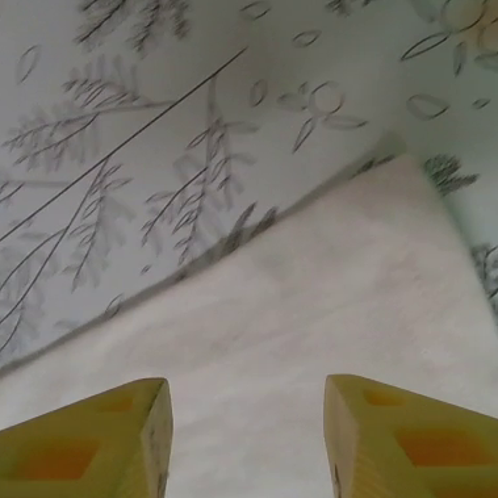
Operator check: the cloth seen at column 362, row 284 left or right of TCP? Right
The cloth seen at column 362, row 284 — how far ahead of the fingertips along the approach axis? 0.042 metres
